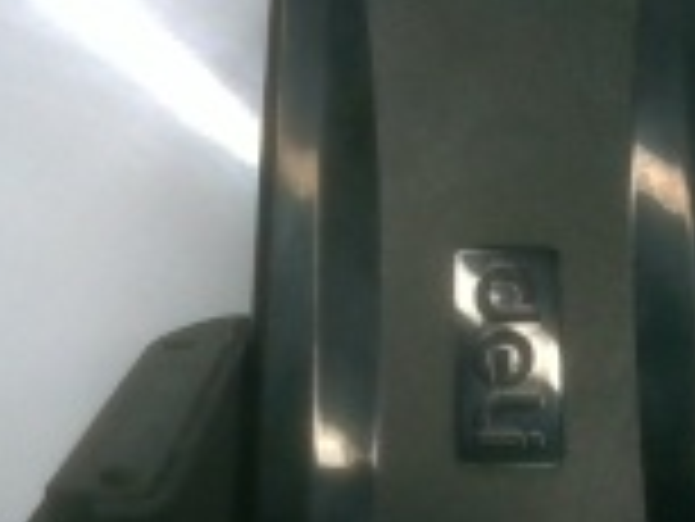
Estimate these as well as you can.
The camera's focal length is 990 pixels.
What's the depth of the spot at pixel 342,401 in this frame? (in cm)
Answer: 8.4
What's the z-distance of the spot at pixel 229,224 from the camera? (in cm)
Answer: 13.1
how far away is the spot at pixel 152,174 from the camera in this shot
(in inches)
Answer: 5.2
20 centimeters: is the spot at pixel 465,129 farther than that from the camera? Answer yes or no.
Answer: no
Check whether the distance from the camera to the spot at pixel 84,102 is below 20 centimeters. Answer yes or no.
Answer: yes
